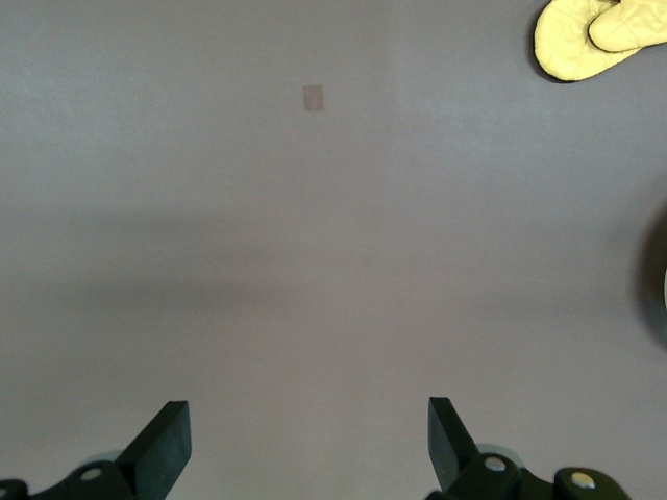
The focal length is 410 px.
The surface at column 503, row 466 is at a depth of 10 centimetres.
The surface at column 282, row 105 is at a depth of 49 centimetres.
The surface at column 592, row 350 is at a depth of 57 centimetres.
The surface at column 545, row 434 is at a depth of 61 centimetres.
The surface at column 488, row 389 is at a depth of 59 centimetres.
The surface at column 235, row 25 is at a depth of 47 centimetres.
